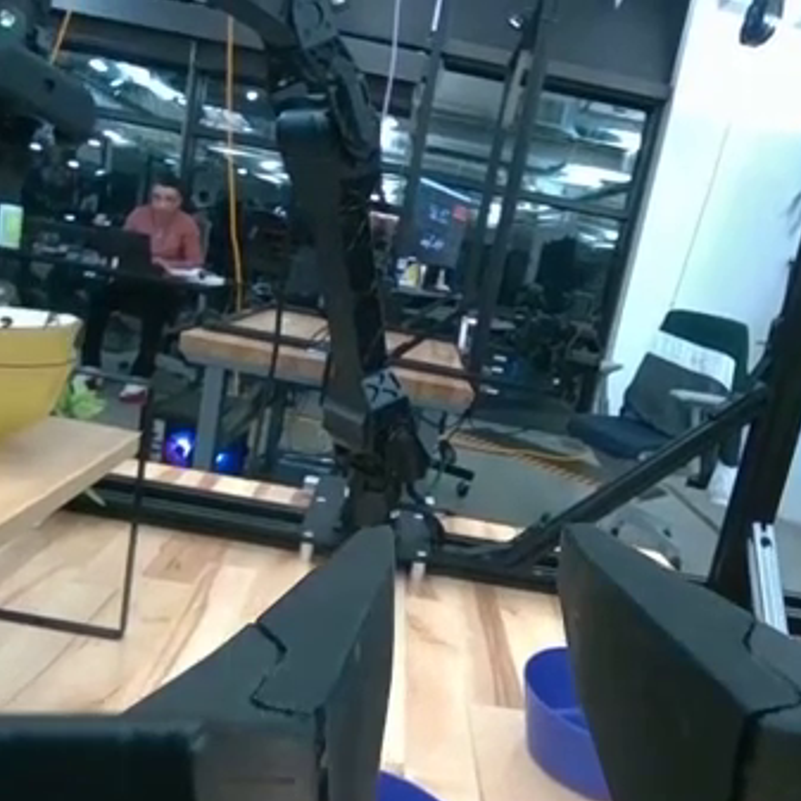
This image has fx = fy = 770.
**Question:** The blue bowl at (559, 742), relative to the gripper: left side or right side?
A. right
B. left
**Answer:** A

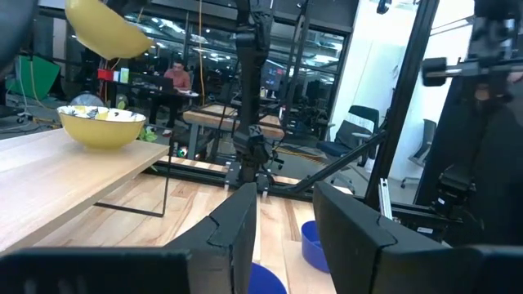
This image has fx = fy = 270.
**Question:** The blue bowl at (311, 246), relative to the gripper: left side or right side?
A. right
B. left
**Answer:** A

